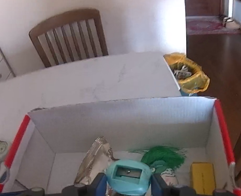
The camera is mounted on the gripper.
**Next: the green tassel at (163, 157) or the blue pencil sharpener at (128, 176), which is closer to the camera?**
the blue pencil sharpener

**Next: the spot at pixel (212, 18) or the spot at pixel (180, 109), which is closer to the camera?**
the spot at pixel (180, 109)

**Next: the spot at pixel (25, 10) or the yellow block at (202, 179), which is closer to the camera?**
the yellow block at (202, 179)

